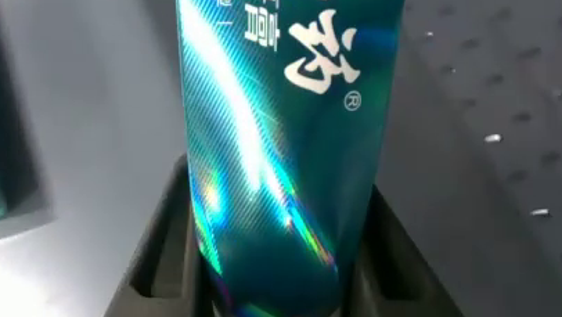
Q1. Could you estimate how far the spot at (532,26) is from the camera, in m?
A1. Depth: 0.251 metres.

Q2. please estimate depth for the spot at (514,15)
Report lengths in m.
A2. The depth is 0.257 metres.

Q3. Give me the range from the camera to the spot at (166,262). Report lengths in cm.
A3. I'd estimate 9.0 centimetres.

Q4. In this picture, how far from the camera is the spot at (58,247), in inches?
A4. 8.0 inches.

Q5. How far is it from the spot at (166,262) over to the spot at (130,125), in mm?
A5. They're about 168 millimetres apart.

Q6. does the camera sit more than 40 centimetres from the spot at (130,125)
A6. no

